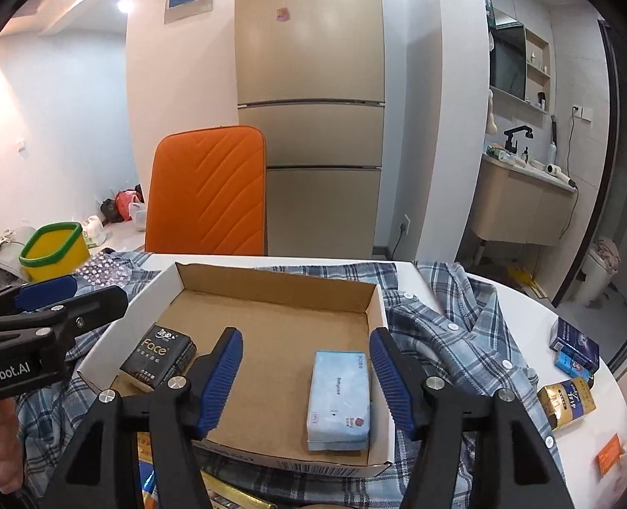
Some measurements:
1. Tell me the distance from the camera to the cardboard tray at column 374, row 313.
Roughly 24.0 centimeters
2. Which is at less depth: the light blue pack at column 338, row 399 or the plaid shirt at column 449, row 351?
The light blue pack
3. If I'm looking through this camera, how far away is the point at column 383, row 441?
Roughly 12.0 centimeters
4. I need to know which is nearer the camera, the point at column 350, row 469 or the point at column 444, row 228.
The point at column 350, row 469
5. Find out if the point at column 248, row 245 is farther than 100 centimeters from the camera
No
